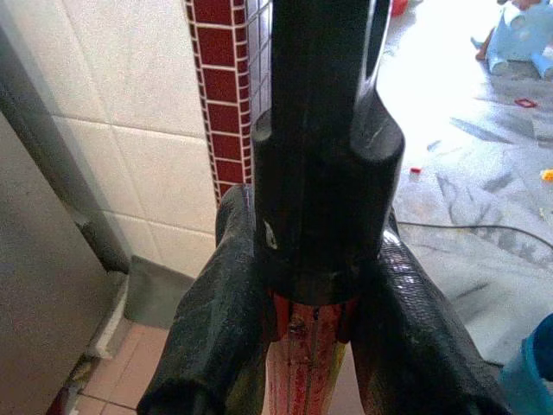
Query: Estimate the distance between the camera and the red handle at pixel [310, 350]. Give it in centimeters. No need to be exact. Format: JSON
Result: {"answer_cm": 8}
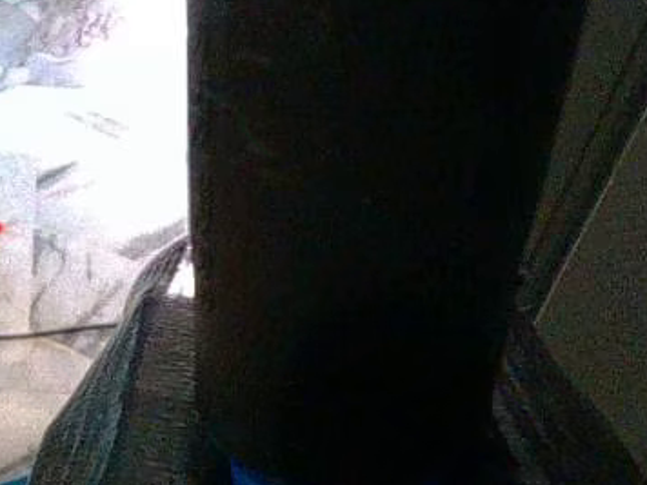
Query: Estimate the distance between the camera and the spot at [640, 182]. Give it in centimeters. No need to be exact. Format: JSON
Result: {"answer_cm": 54}
